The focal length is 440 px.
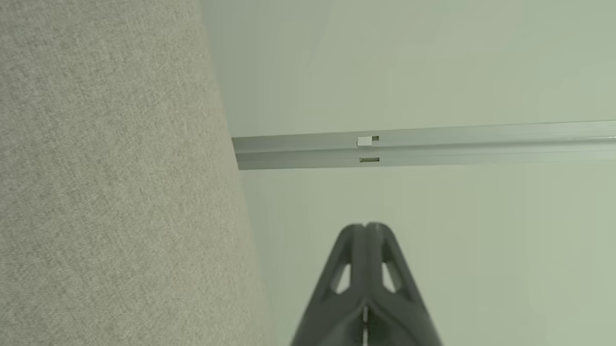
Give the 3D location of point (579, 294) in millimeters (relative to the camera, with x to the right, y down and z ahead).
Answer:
(522, 231, 758)

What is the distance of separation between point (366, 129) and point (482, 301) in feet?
1.378

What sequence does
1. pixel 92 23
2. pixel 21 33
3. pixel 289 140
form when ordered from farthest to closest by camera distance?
1. pixel 289 140
2. pixel 92 23
3. pixel 21 33

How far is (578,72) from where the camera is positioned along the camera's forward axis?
23.23 inches

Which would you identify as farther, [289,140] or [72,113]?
[289,140]

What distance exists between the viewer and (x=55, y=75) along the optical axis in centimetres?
20.2

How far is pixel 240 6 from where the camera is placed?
67.0 cm

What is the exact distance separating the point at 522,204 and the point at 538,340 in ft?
1.117

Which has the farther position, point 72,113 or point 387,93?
point 387,93

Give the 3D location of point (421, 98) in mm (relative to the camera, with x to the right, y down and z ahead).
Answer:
(180, -116, 665)

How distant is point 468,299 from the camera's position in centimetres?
81.4

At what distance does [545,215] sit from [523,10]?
341 mm

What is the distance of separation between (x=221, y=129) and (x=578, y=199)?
0.599m

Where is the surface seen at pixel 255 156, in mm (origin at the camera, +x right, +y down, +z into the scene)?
(-85, -31, 787)

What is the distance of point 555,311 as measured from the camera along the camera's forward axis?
2.588ft

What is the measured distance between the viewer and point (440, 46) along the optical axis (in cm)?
62.5

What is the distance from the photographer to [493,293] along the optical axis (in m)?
0.796

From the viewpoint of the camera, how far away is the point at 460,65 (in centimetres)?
62.8

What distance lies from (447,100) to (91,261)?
22.32 inches

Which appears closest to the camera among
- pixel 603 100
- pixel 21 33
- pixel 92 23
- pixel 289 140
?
pixel 21 33

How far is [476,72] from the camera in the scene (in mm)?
627

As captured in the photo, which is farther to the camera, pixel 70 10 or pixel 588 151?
pixel 588 151

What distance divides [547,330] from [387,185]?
18.33 inches
